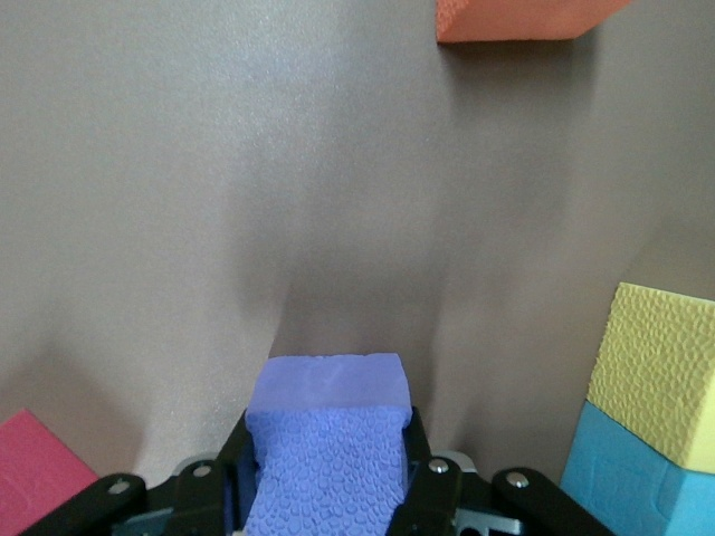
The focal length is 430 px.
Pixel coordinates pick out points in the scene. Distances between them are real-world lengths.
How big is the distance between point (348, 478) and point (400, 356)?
70 millimetres

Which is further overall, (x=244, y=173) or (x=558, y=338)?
(x=558, y=338)

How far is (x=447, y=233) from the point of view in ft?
0.625

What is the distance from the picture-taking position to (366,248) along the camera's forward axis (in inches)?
7.40

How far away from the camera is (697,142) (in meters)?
0.195

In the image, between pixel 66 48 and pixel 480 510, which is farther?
pixel 66 48

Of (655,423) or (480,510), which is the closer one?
(480,510)

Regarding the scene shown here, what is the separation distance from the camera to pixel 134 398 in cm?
18.8

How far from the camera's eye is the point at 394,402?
140 mm

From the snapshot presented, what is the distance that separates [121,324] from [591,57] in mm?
233

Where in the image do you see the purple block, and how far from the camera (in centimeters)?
(329, 446), 13.6 centimeters

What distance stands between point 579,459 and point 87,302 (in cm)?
23.3

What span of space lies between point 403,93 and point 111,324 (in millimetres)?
158

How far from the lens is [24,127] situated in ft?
0.555

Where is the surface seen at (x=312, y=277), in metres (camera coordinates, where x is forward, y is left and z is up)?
(0.188, 0.021, -0.003)

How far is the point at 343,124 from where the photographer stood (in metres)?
0.180

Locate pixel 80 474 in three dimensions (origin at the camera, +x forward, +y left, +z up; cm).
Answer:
(18.6, 12.1, -8.9)

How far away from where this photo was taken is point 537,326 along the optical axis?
0.656 feet
